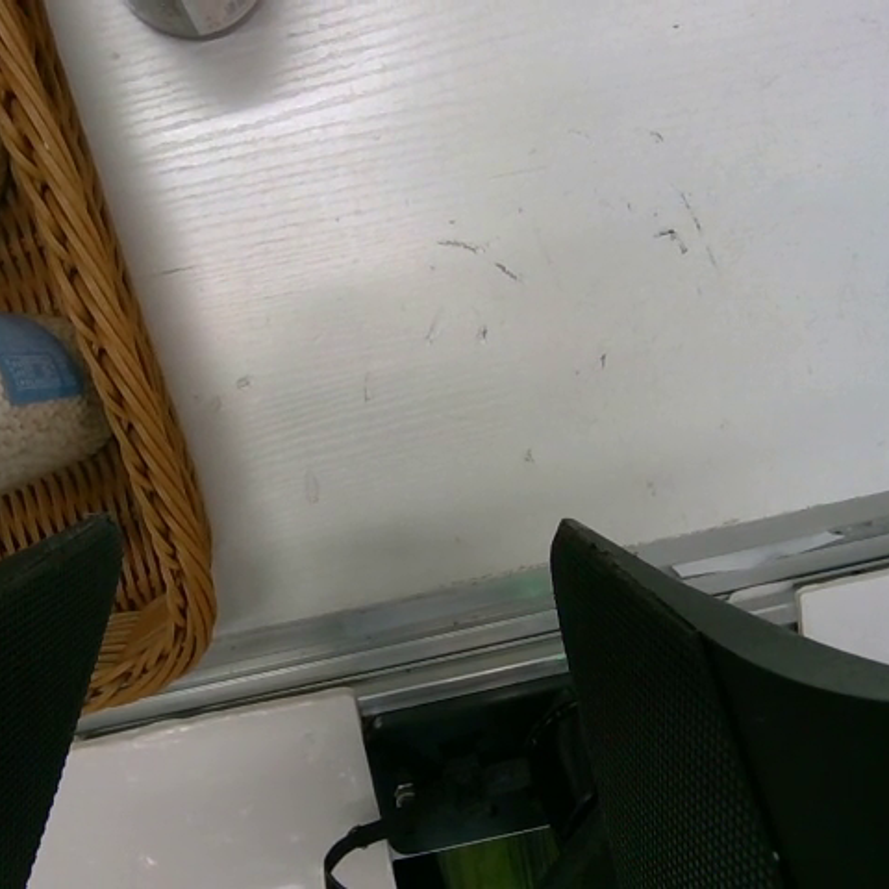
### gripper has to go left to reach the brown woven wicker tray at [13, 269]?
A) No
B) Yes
B)

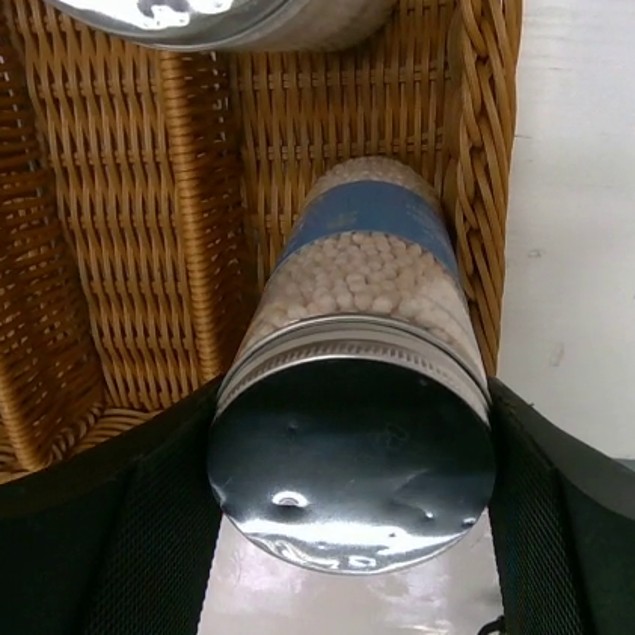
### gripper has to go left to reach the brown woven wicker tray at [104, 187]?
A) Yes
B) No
A)

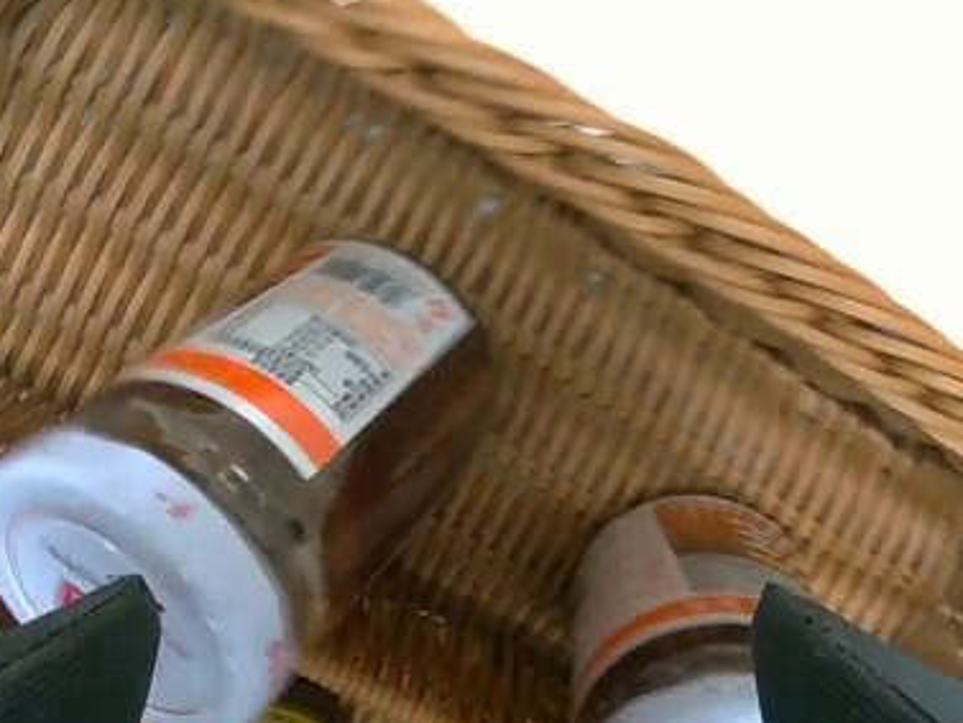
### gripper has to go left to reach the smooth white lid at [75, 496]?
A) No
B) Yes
B)

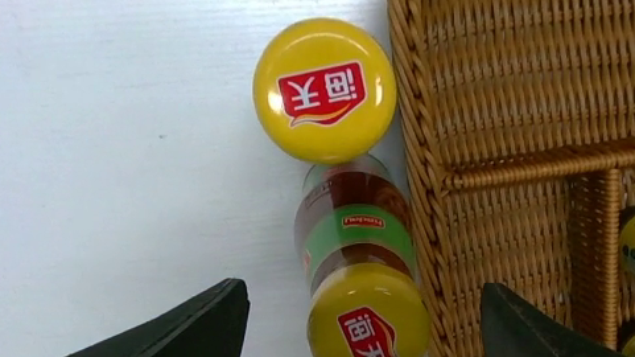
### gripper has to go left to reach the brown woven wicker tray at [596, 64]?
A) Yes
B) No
B)

